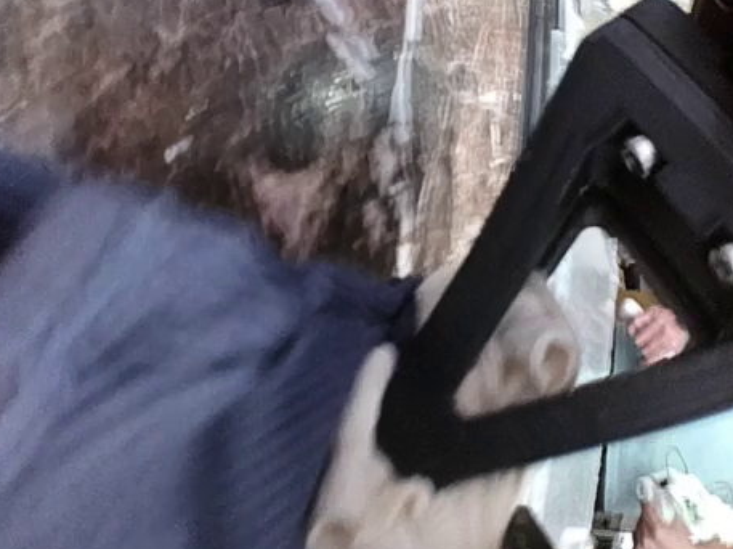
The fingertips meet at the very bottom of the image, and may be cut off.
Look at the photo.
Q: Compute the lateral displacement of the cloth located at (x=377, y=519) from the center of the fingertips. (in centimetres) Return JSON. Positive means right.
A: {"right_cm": -1.1}
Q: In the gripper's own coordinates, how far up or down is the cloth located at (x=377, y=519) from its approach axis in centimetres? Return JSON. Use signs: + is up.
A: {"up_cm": 1.0}
